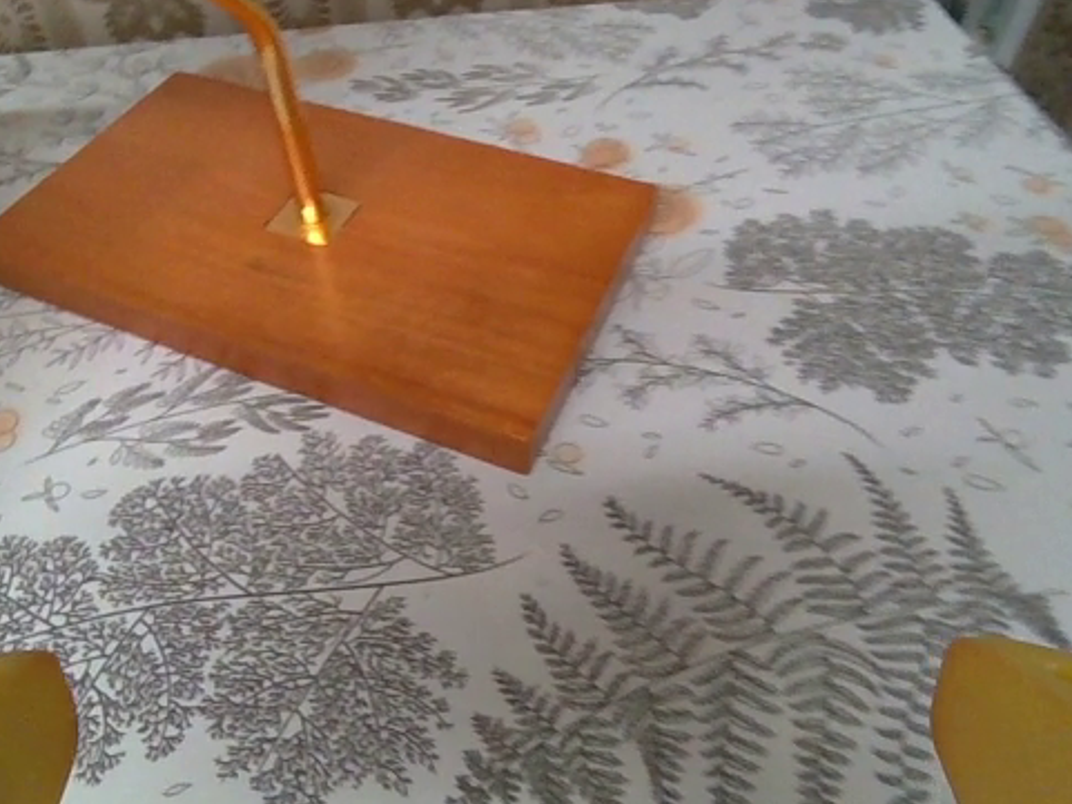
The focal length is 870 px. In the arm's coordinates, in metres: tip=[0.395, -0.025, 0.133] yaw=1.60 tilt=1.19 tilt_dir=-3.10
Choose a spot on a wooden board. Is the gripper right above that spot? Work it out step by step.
Wooden board: at (333, 259)
Going straight down, the gripper lands: below the picture
Gap right in the picture ≈ -0.056 m
Gap up in the picture ≈ 0.183 m
Picture right, in the arm's axes = (cos(yaw), sin(yaw)) = (cos(1.60), sin(1.60)) = (-0.029, 1.000)
Picture up, in the arm's axes = (-sin(yaw), cos(yaw)) = (-1.000, -0.029)
Move = gap right × picture right + gap up × picture up = -0.056 × (-0.029, 1.000) + 0.183 × (-1.000, -0.029) = (-0.181, -0.061) m
New position = tip + move = (0.395, -0.025) + (-0.181, -0.061) = (0.214, -0.086) m
Distance to move = √((-0.181)² + (-0.061)²) = 0.191 m
Lined up (within 0.02 m)? 0.191 ≥ 0.02, so no
